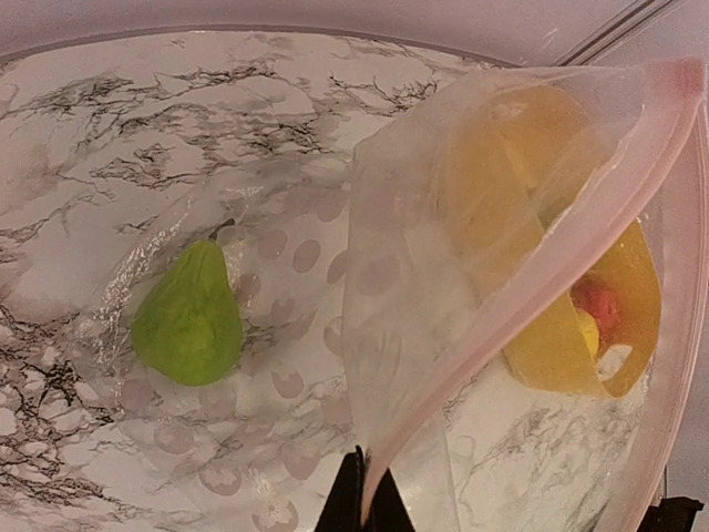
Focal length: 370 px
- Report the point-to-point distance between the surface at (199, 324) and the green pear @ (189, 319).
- 0.7 centimeters
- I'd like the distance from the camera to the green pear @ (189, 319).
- 23.0 centimeters
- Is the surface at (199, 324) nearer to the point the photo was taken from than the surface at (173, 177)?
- yep
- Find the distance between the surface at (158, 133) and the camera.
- 27.5 centimeters
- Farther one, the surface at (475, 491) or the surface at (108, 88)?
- the surface at (475, 491)
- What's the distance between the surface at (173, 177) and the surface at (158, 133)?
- 4.7 centimeters
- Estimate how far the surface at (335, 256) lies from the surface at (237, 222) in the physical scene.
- 8.6 centimeters
